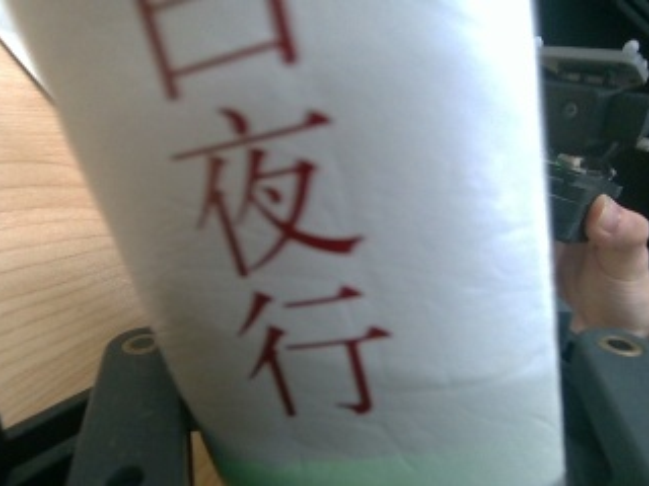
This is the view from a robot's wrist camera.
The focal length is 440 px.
The Euclidean distance from the surface at (335, 63) to the surface at (613, 314) measures 9.3 in.
The depth offset of the surface at (613, 314) relative to the surface at (1, 136) is 1.5 in.
The distance between the lens and the surface at (408, 33) is 1.8 in.
Measured from the camera, the surface at (461, 82) is 1.9 in away.
